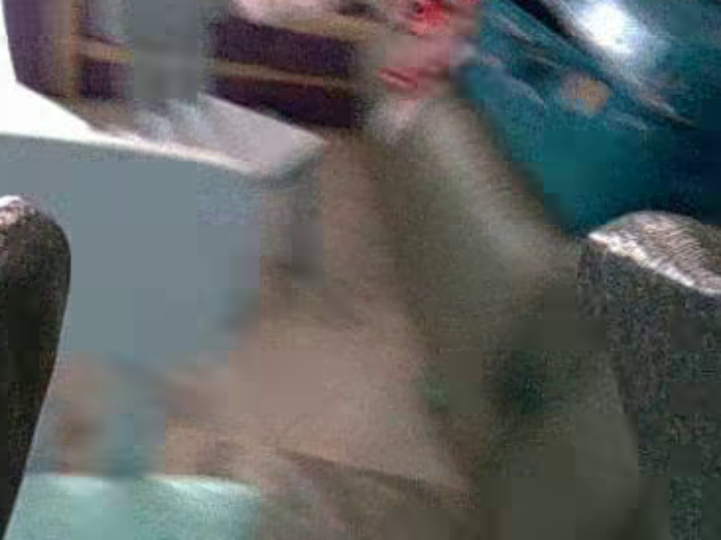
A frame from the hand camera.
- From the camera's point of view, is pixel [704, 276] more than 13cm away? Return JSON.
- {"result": false}
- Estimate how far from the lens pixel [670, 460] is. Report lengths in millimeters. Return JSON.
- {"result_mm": 91}
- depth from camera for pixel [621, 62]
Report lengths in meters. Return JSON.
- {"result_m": 0.841}
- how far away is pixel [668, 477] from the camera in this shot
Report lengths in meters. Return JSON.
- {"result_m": 0.092}
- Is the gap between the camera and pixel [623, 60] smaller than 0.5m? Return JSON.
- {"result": false}
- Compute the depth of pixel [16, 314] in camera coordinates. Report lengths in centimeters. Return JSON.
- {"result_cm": 8.0}
